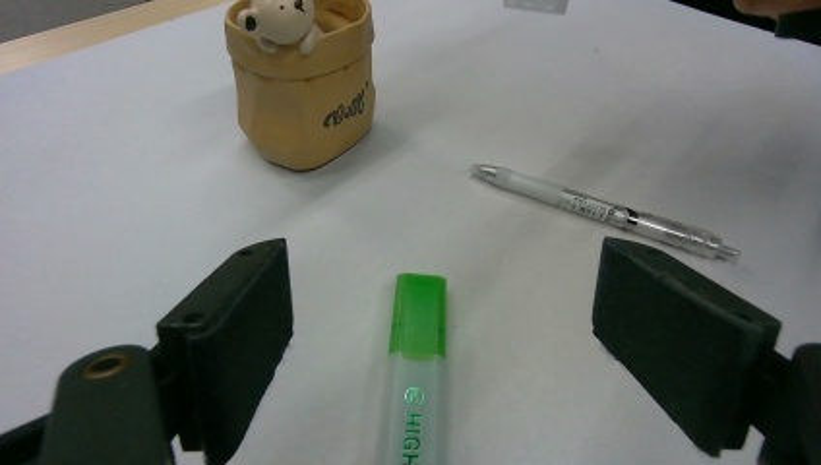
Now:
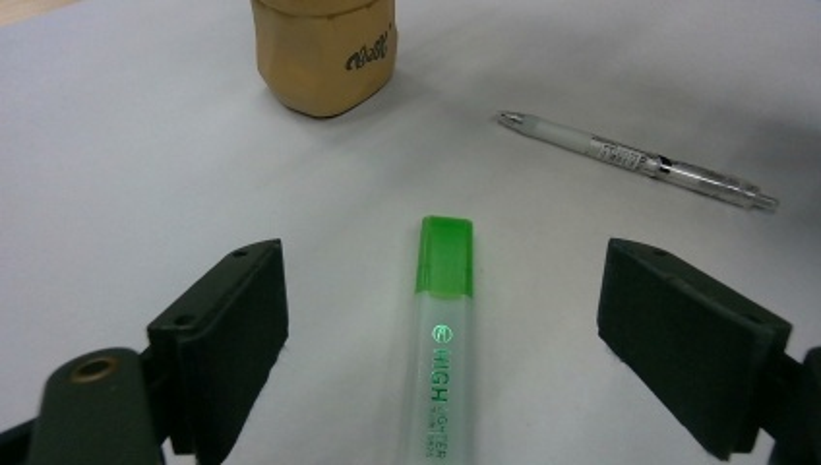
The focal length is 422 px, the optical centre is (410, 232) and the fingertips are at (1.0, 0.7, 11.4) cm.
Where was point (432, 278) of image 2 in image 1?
[405, 337]
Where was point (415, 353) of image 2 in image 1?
[387, 416]
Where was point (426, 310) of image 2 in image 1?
[399, 372]
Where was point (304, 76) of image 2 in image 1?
[284, 133]
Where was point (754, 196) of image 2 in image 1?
[716, 247]
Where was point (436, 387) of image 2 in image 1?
[407, 453]
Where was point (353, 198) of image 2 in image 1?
[330, 253]
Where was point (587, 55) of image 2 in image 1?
[558, 107]
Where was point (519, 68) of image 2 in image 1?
[494, 120]
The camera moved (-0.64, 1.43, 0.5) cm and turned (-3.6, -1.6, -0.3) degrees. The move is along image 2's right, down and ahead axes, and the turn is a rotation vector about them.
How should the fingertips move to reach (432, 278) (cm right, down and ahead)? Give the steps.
Match in image 1: (405, 337)
Lens distortion: small
With the camera's turn undone = (405, 337) rotated by (3.6, 1.6, 0.3) degrees = (416, 309)
Shift in y = 309 − 278 = 31 px
Pixels from centre = 309 − 232 = 77 px
Depth = (focal length × move down − pixels from centre × move ahead) / shift = (422 × 1.43 − 77 × 0.5) / 31 = (603.46 − 38.5) / 31 = 564.96 / 31 = 18.2 cm
Right of the camera = (x − centre x) × depth / focal length = (432 − 410) × 18.2 / 422 = 0.9 cm
Down from the camera = (y − centre y) × depth / focal length = (278 − 232) × 18.2 / 422 = 2.0 cm
From the fingertips = (right, down, depth) − fingertips = (0.9, 2.0, 18.2) − (1.0, 0.7, 11.4) = (-0.1, 1.3, 6.8) cm
Between the fingers? no
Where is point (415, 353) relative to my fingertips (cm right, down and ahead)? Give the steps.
Match in image 1: (387, 416)
Lens distortion: small
With the camera's turn undone = (387, 416) rotated by (3.6, 1.6, 0.3) degrees = (398, 385)
Shift in y = 385 − 353 = 32 px
Pixels from centre = 385 − 232 = 153 px
Depth = (focal length × move down − pixels from centre × move ahead) / shift = (422 × 1.43 − 153 × 0.5) / 32 = (603.46 − 76.5) / 32 = 526.96 / 32 = 16.5 cm
Right of the camera = (x − centre x) × depth / focal length = (415 − 410) × 16.5 / 422 = 0.2 cm
Down from the camera = (y − centre y) × depth / focal length = (353 − 232) × 16.5 / 422 = 4.7 cm
From the fingertips = (right, down, depth) − fingertips = (0.2, 4.7, 16.5) − (1.0, 0.7, 11.4) = (-0.8, 4.0, 5.1) cm
Between the fingers? no
